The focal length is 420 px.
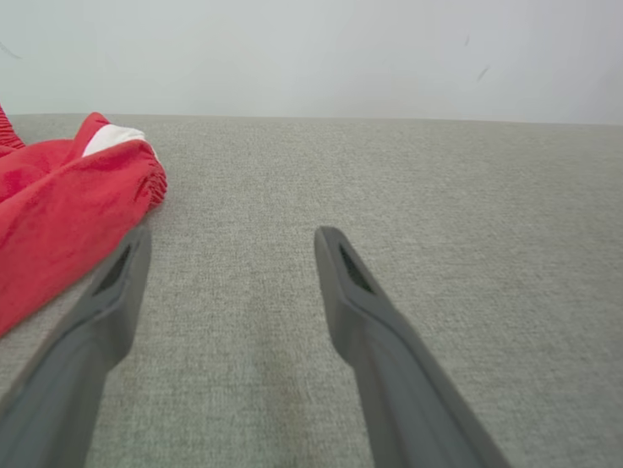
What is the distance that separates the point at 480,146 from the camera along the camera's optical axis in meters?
0.30

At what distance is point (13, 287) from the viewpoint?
0.402ft

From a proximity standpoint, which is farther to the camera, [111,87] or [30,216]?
[111,87]

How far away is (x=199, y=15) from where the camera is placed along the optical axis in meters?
0.41

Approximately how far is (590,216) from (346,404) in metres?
0.18

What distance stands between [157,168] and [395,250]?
0.11 m

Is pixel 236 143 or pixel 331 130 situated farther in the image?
pixel 331 130

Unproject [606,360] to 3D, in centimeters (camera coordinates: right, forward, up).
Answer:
(9.9, 16.3, -4.2)

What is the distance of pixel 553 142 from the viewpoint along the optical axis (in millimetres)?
332

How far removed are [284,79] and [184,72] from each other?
11.6cm

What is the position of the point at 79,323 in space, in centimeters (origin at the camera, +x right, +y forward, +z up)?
(-4.3, 7.2, -1.7)

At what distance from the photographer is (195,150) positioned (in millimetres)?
249

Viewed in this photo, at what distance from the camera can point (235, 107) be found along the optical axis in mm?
479

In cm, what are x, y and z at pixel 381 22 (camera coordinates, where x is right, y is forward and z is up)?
(7.7, 45.9, 23.3)

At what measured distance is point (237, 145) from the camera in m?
0.26

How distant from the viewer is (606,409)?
148mm

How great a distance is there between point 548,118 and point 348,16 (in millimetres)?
302

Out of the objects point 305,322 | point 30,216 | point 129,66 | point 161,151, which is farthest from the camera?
point 129,66

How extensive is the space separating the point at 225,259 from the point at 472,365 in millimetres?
95

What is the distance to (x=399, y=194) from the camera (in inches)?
9.06

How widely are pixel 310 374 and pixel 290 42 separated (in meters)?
0.40

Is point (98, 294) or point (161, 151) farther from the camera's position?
point (161, 151)

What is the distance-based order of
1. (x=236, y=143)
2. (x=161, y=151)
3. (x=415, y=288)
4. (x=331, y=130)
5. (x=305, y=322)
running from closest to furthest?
(x=305, y=322), (x=415, y=288), (x=161, y=151), (x=236, y=143), (x=331, y=130)
